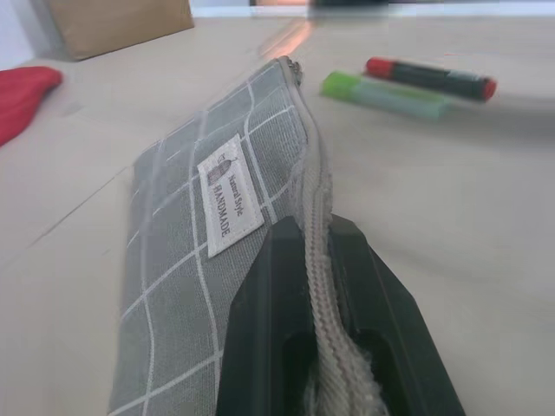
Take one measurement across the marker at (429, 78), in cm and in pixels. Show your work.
Real span ≈ 12.5 cm
Edges: (365, 67), (495, 91)
Span in the image = √((495 - 365)² + (91 - 67)²) = 132 px
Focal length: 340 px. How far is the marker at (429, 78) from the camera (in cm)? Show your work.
Depth = focal length × real span / span in the image = 340 × 12.5 / 132 = 32.2 cm
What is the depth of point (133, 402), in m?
0.11
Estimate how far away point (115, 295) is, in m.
0.17
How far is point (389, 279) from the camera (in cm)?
6.5
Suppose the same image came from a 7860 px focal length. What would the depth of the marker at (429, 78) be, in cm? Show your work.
Depth = focal length × real span / span in the image = 7860 × 12.5 / 132 = 744.3 cm
